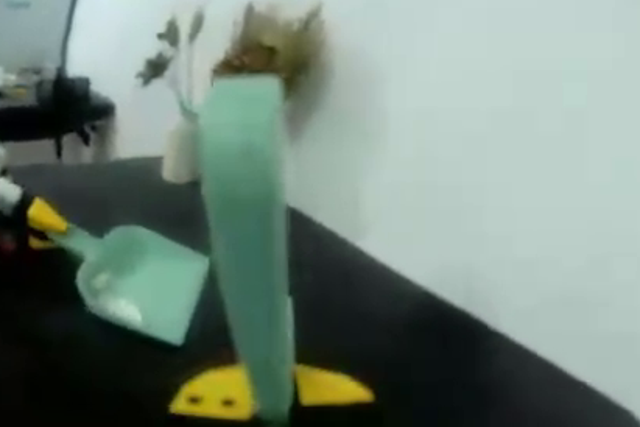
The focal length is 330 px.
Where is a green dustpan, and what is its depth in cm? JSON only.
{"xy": [140, 278], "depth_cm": 33.7}
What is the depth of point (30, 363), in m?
0.200
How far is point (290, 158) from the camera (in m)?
0.632
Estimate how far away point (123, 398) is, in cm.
21.1
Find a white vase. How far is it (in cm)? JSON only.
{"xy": [181, 169], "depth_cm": 60.7}
